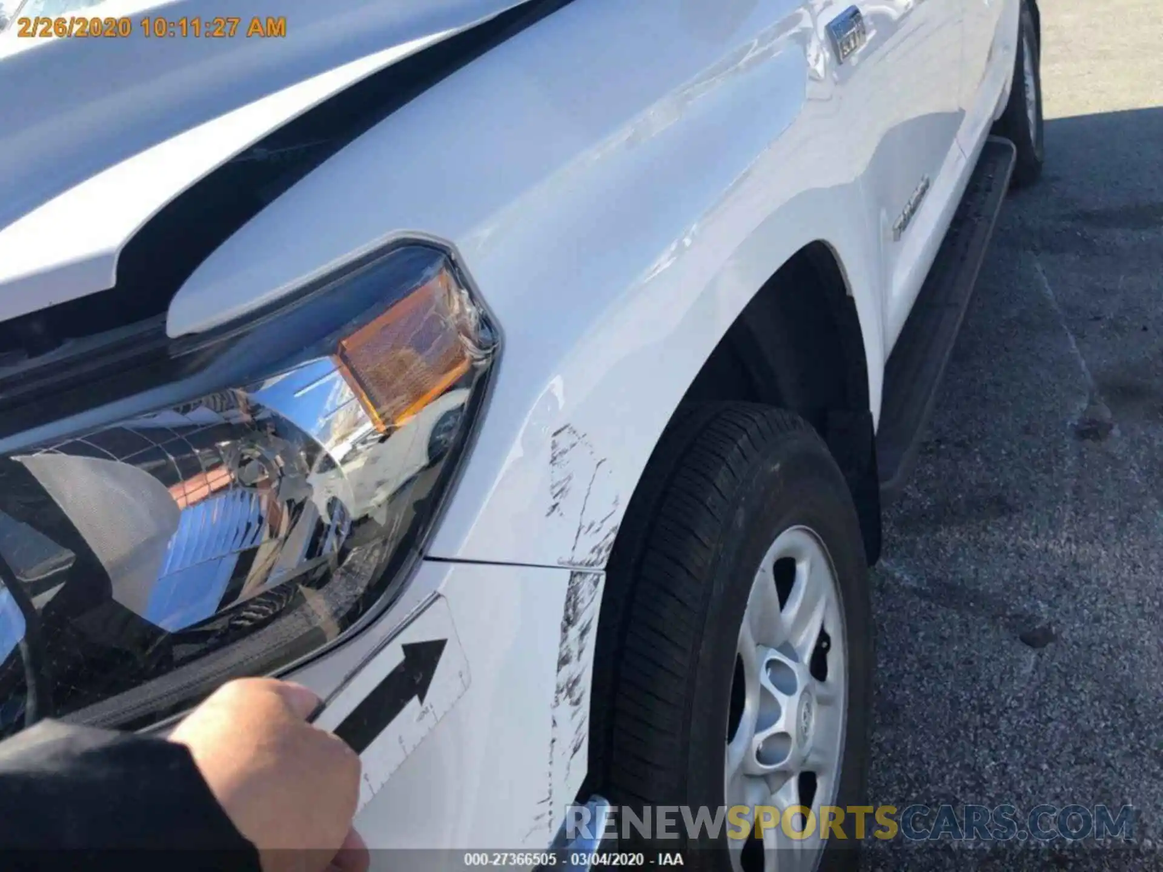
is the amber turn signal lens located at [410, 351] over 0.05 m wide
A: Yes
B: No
A
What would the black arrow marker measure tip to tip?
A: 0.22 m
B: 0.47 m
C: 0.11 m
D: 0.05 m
C
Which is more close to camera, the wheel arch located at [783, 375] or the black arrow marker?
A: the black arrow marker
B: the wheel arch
A
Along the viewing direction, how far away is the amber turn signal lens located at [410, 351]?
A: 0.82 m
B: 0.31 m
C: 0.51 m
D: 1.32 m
D
